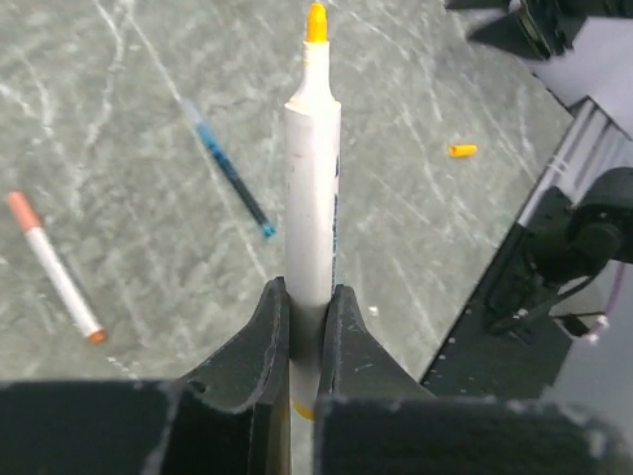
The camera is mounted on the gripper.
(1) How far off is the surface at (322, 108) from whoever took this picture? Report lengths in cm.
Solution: 10.3
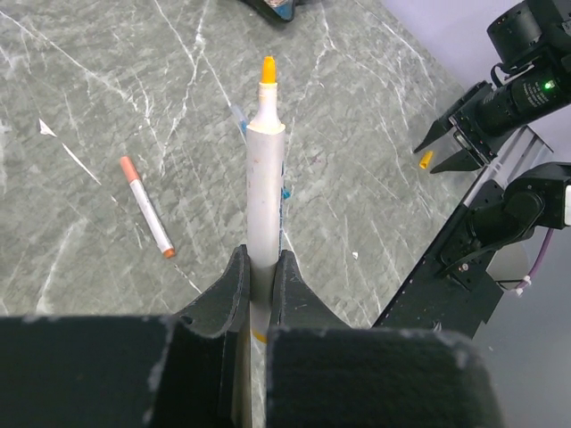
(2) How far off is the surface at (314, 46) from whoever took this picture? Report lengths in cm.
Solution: 55.2
